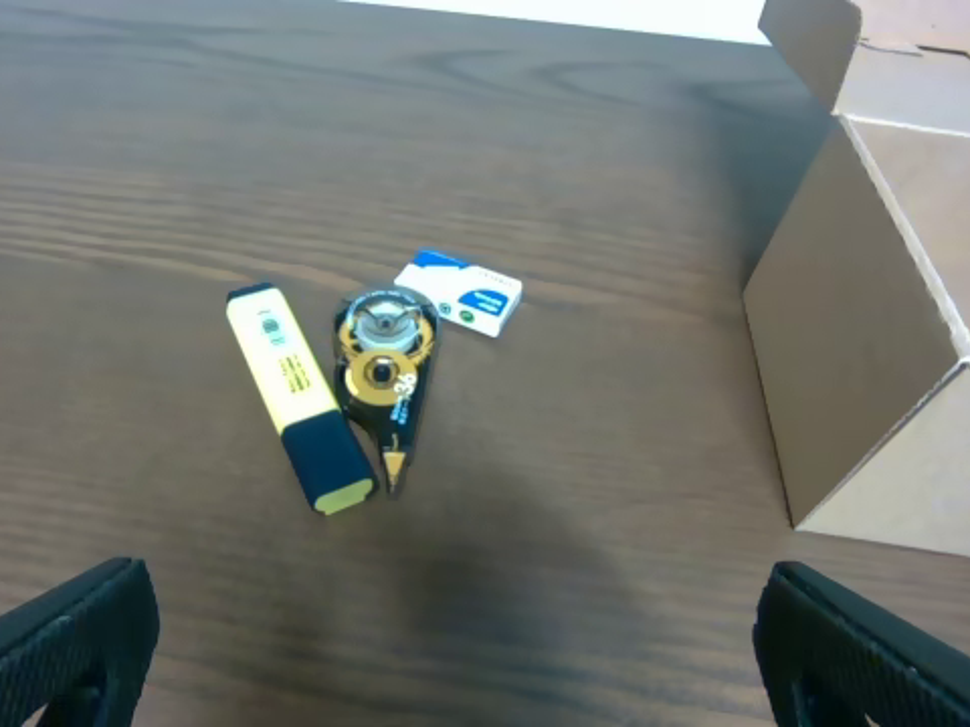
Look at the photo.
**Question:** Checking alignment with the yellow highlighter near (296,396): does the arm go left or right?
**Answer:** The answer is left.

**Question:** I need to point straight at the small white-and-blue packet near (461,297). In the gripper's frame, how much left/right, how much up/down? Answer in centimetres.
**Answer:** Shift 0.5 cm to the right and 3.2 cm down.

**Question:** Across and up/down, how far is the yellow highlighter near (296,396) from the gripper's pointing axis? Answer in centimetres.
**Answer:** The in-plane displacement from the gripper axis to the yellow highlighter near (296,396) amounts to 5.9 cm to the left and 5.0 cm down.

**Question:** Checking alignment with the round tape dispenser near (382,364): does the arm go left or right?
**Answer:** The answer is left.

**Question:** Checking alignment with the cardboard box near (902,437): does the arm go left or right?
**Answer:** The answer is right.

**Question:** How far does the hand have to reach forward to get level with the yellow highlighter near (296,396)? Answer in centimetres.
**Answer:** 15.1 cm from the fingertips.

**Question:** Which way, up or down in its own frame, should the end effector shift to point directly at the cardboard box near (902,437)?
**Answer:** For pointing at the cardboard box near (902,437), the required vertical shift in gripper coordinates is down.

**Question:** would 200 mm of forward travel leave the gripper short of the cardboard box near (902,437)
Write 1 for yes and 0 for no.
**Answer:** 0

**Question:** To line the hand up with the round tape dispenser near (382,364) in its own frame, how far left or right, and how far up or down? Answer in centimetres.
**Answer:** The in-plane displacement from the gripper axis to the round tape dispenser near (382,364) amounts to 2.8 cm to the left and 4.7 cm down.

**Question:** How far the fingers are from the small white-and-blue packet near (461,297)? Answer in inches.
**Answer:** About 8.4 in.

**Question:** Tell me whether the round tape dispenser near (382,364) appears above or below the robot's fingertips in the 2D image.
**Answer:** The round tape dispenser near (382,364) appears above the robot's fingertips in the 2D image.

